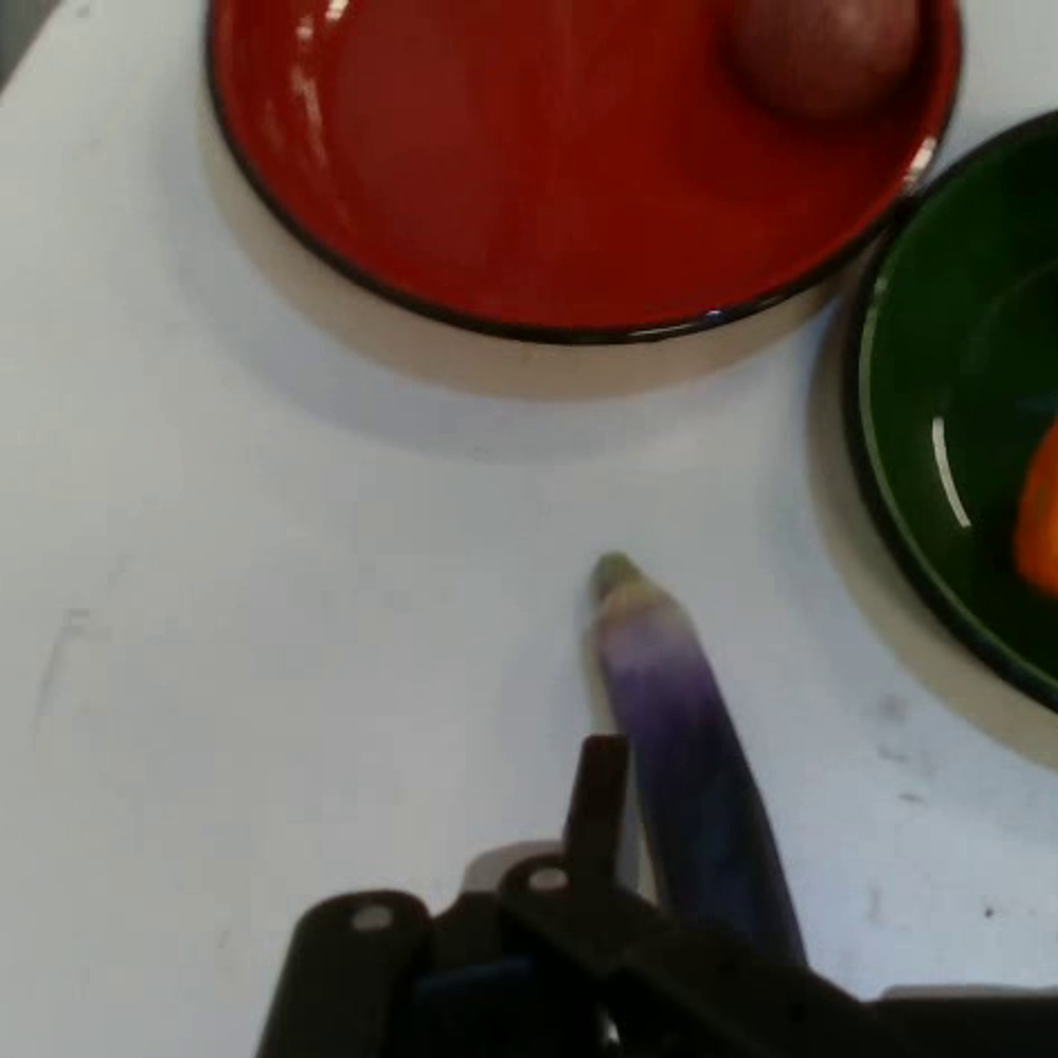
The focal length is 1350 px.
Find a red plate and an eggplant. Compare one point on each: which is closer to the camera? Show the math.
Red plate: pixel (502, 202), depth: about 45.4 cm
Eggplant: pixel (685, 759), depth: about 35.3 cm
Compare the depths: 35.3 < 45.4
Closer: eggplant
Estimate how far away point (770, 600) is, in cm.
40.4
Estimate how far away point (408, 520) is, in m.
0.411
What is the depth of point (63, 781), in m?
0.376
